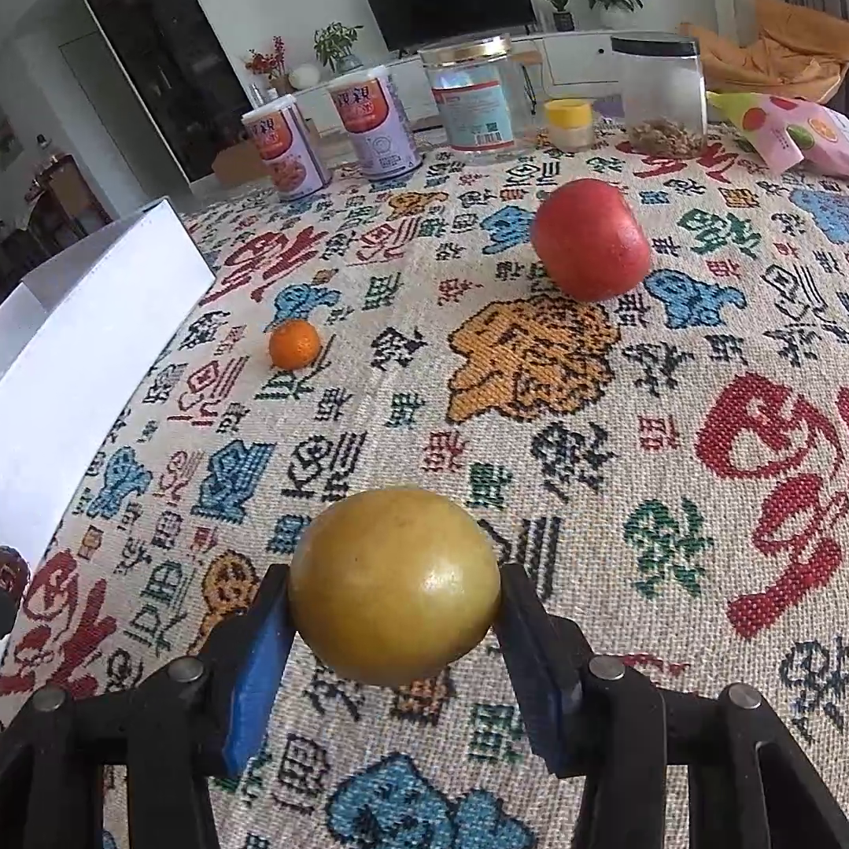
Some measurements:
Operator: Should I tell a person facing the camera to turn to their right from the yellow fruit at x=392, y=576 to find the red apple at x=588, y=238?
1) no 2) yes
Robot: 1
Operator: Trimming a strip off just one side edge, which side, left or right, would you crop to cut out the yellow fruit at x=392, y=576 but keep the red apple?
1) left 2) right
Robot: 1
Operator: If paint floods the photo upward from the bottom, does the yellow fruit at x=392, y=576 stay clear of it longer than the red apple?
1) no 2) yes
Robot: 1
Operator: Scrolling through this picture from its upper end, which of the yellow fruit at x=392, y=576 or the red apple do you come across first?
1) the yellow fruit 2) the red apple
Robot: 2
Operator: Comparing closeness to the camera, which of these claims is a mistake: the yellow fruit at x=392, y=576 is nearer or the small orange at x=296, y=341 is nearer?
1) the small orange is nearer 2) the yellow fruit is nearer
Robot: 1
